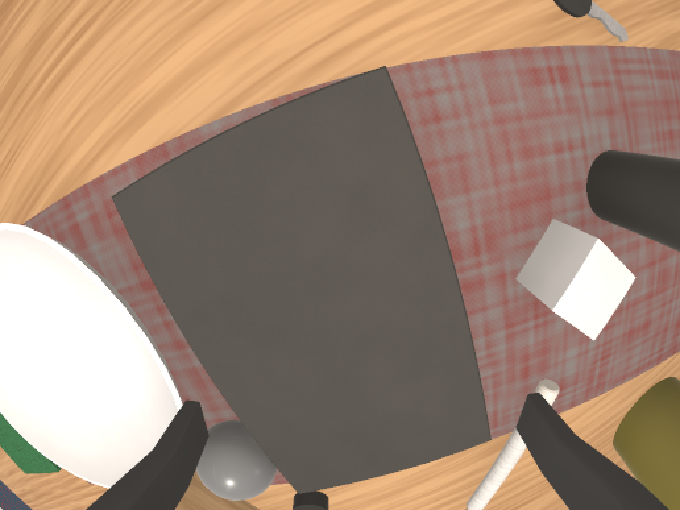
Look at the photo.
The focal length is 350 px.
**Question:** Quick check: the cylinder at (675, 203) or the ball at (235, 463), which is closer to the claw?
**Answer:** The answer is the ball.

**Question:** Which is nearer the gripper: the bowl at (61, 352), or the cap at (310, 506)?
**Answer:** The cap is closer.

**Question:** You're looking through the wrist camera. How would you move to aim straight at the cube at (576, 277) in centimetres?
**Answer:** 8.0 cm right and 3.4 cm up should do it.

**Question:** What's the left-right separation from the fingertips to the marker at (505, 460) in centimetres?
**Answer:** 9.3 cm right or so.

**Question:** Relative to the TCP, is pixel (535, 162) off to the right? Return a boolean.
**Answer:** True

